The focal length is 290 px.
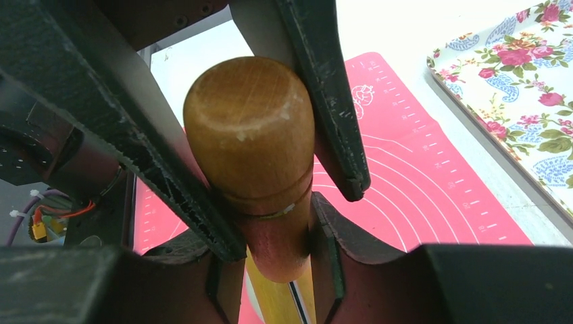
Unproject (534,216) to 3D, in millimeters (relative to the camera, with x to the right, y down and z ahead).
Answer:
(173, 38, 200)

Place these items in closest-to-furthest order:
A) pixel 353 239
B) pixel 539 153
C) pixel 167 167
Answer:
pixel 167 167, pixel 353 239, pixel 539 153

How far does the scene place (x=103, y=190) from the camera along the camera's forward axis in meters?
0.305

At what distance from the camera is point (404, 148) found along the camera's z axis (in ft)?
0.841

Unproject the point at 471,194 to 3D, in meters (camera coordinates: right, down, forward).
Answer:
(0.142, 0.025, 0.220)

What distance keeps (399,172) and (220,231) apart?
0.687ft

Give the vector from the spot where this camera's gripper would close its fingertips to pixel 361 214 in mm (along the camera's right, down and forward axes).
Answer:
(65, 24, 86)

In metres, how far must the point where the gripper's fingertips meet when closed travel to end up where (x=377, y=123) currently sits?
0.168

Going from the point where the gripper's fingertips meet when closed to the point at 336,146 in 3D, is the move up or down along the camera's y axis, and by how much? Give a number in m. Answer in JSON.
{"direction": "up", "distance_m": 0.022}

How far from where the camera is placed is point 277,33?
0.214ft

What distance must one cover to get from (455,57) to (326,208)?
0.264 meters

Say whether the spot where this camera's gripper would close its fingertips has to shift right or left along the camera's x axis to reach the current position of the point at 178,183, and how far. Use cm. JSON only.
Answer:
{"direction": "left", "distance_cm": 1.9}

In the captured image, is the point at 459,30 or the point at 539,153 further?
the point at 459,30

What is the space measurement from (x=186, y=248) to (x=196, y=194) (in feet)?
0.065

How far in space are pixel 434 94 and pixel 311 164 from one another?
0.256 m

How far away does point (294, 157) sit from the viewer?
0.061m

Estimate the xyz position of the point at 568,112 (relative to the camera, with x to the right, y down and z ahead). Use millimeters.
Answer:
(225, -39, 229)

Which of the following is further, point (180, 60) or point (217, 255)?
point (180, 60)

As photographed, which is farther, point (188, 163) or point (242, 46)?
point (242, 46)

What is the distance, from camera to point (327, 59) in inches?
2.42

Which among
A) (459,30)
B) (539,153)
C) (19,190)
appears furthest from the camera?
(19,190)

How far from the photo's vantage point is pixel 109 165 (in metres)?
0.305

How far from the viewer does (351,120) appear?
69mm

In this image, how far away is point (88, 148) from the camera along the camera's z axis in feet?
0.929

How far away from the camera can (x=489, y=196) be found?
0.215 m

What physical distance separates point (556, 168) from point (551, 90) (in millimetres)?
78

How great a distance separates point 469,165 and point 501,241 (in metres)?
0.062
